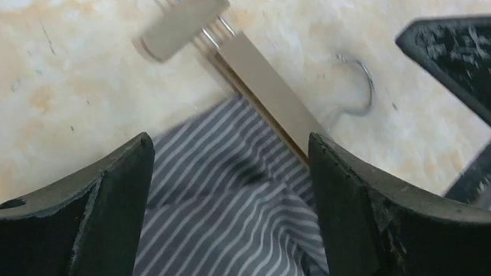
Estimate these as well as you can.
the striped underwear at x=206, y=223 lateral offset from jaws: left: 0.5 in
